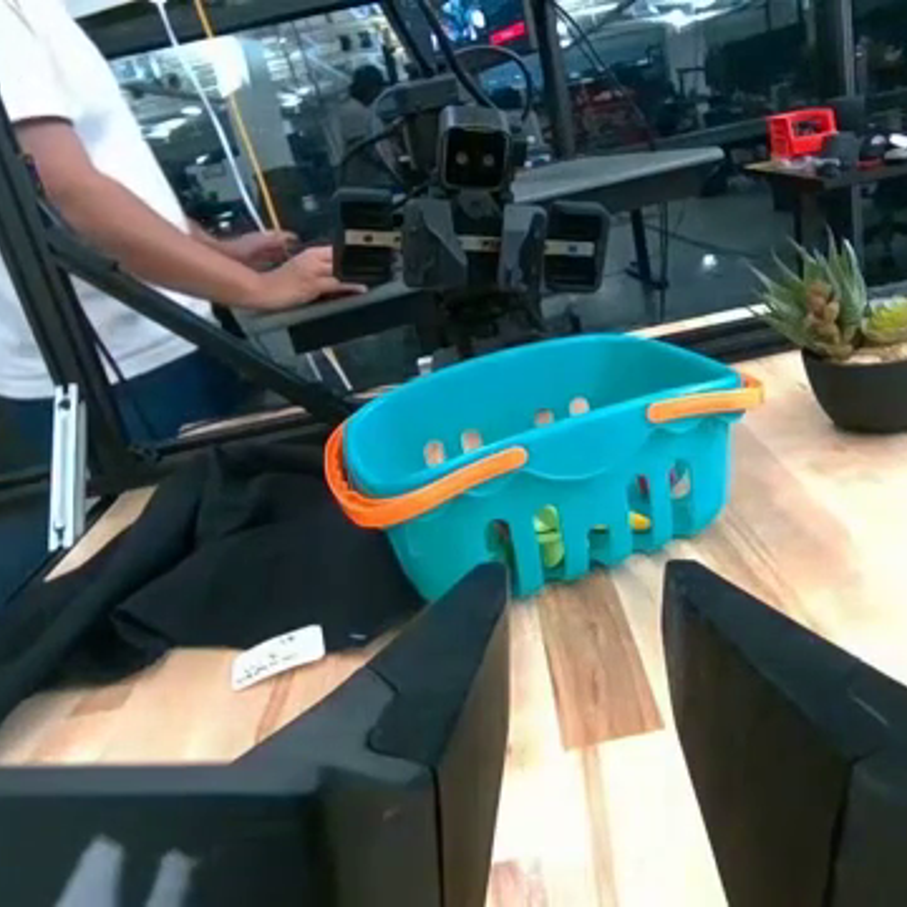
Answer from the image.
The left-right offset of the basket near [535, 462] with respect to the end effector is 0.4 cm left.
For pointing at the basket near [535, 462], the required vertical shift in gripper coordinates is down.
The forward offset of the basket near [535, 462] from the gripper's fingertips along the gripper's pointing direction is 27.4 cm.
